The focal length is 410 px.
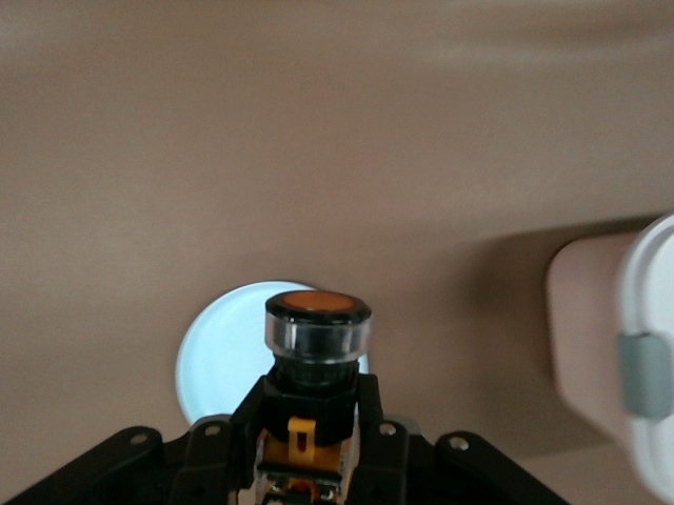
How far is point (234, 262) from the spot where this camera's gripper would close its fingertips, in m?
0.27

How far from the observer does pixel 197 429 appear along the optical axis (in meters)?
0.12

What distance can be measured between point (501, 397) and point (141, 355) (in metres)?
0.39

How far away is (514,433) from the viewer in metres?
0.46

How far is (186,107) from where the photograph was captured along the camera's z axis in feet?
1.31

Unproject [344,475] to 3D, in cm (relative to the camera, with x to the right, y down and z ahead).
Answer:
(0.1, 6.8, 12.6)

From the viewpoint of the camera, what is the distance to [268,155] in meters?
0.41

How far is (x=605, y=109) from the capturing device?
44.8 cm

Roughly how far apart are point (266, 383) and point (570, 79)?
0.47 metres

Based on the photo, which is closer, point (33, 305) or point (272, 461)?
point (272, 461)

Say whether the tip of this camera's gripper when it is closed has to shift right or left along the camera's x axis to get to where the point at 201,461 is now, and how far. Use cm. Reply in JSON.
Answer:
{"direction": "left", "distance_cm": 2.3}

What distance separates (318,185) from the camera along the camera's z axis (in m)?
0.42

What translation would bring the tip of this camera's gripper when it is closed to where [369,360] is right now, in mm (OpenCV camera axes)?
(41, 47, 268)

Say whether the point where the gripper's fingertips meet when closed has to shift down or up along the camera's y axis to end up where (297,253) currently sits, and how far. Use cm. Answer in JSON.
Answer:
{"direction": "up", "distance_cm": 6.6}

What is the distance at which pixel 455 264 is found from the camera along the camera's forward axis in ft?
1.44

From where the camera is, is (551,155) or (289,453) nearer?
(289,453)

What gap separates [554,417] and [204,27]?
21.99 inches

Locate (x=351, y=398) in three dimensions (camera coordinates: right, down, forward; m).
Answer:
(0.004, 0.046, 0.132)

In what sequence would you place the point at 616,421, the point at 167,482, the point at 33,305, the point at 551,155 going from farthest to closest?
the point at 551,155 > the point at 33,305 > the point at 616,421 > the point at 167,482

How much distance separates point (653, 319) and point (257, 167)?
36.0cm

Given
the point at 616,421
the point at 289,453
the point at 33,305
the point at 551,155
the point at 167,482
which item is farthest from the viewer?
the point at 551,155

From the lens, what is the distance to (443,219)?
0.43m

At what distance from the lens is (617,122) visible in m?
0.45

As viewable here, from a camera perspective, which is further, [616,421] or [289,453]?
[616,421]

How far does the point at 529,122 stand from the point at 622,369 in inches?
10.50

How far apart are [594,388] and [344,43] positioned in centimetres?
41.4

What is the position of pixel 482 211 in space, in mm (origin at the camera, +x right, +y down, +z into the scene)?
(154, -49, 439)
